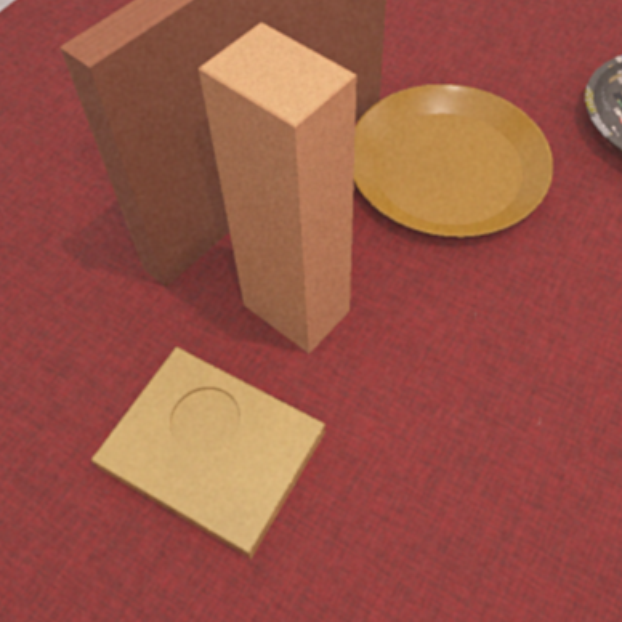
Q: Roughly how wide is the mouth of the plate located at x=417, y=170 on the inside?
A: approx. 0.13 metres
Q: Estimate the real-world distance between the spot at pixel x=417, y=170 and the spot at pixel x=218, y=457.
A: approx. 0.23 metres
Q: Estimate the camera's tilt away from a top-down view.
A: approx. 31 degrees
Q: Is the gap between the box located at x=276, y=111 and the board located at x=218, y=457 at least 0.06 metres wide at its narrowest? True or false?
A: false
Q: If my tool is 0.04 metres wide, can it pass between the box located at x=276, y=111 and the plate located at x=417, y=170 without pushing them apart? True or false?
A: true
